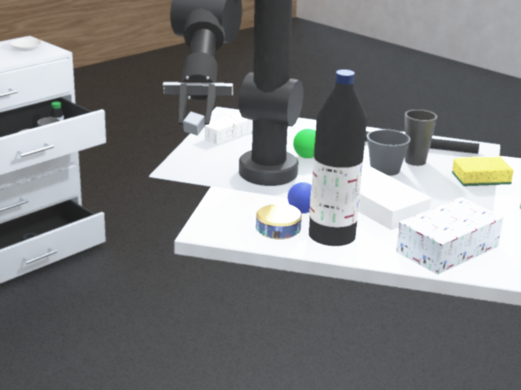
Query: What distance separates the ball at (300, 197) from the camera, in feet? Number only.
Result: 5.3
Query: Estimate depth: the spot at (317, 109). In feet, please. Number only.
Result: 15.0
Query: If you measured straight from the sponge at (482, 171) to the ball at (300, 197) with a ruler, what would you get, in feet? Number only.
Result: 1.4
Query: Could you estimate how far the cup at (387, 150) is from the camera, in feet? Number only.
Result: 5.9
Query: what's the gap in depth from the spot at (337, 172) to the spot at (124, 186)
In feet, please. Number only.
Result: 7.1
